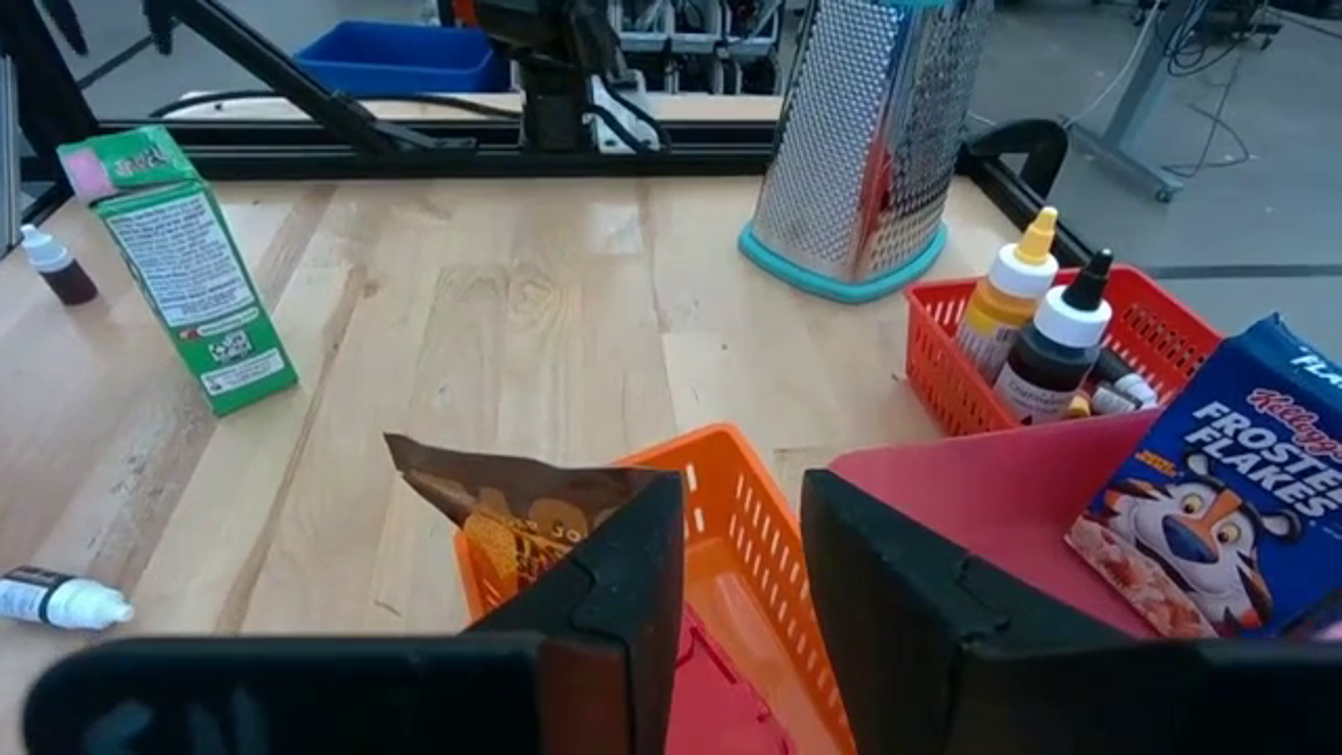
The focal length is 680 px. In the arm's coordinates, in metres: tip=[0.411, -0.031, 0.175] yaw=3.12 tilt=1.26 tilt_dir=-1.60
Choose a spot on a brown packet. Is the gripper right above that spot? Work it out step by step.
Brown packet: at (525, 514)
Where the gripper would land: below the image
Offset right in the image ~ -0.050 m
Offset up in the image ~ 0.050 m
Image right, in the arm's axes = (cos(yaw), sin(yaw)) = (cos(3.12), sin(3.12)) = (-1.000, 0.022)
Image up, in the arm's axes = (-sin(yaw), cos(yaw)) = (-0.022, -1.000)
Move = offset right * image right + offset up * image up = -0.050 * (-1.000, 0.022) + 0.050 * (-0.022, -1.000) = (0.049, -0.051) m
Target = tip + move = (0.411, -0.031) + (0.049, -0.051) = (0.460, -0.082) m
Length of the move = sqrt(0.049**2 + (-0.051)**2) = 0.071 m
Lined up (within 0.02 m)? 0.071 >= 0.02, so no
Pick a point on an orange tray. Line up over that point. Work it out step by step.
Orange tray: at (722, 493)
Where the gripper would land: below the image
Offset right in the image ~ 0.013 m
Offset up in the image ~ 0.115 m
Image right, in the arm's axes = (cos(yaw), sin(yaw)) = (cos(3.12), sin(3.12)) = (-1.000, 0.022)
Image up, in the arm's axes = (-sin(yaw), cos(yaw)) = (-0.022, -1.000)
Move = offset right * image right + offset up * image up = 0.013 * (-1.000, 0.022) + 0.115 * (-0.022, -1.000) = (-0.016, -0.115) m
Target = tip + move = (0.411, -0.031) + (-0.016, -0.115) = (0.395, -0.146) m
Length of the move = sqrt((-0.016)**2 + (-0.115)**2) = 0.116 m
Lined up before moving (within 0.02 m)? 0.116 >= 0.02, so no
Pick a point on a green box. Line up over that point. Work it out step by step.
Green box: at (181, 265)
Where the gripper would land: below the image
Offset right in the image ~ -0.225 m
Offset up in the image ~ 0.185 m
Image right, in the arm's axes = (cos(yaw), sin(yaw)) = (cos(3.12), sin(3.12)) = (-1.000, 0.022)
Image up, in the arm's axes = (-sin(yaw), cos(yaw)) = (-0.022, -1.000)
Move = offset right * image right + offset up * image up = -0.225 * (-1.000, 0.022) + 0.185 * (-0.022, -1.000) = (0.221, -0.190) m
Target = tip + move = (0.411, -0.031) + (0.221, -0.190) = (0.632, -0.221) m
Length of the move = sqrt(0.221**2 + (-0.190)**2) = 0.291 m
Lined up before moving (within 0.02 m)? 0.291 >= 0.02, so no
